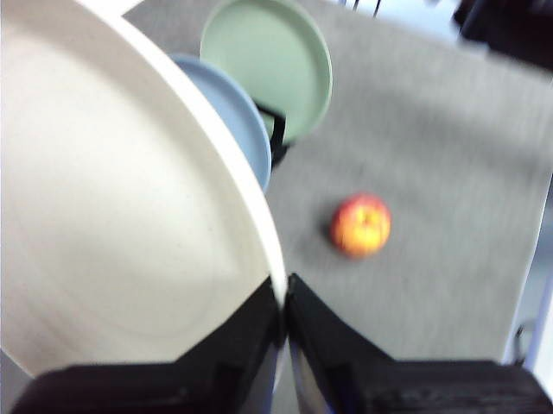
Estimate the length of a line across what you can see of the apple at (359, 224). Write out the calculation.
True size: about 6.9 cm
Endpoints: (337, 209), (385, 241)
Size in pixels = sqrt((385 - 337)^2 + (241 - 209)^2) = 58 px
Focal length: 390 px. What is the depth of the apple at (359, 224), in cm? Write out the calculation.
Depth = focal length * true size / size in pixels = 390 * 6.9 / 58 = 46.4 cm
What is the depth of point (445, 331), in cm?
46.6
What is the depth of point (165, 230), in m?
0.149
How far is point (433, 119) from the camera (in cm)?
64.8
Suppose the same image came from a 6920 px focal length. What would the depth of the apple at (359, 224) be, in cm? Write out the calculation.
Depth = focal length * true size / size in pixels = 6920 * 6.9 / 58 = 823.2 cm
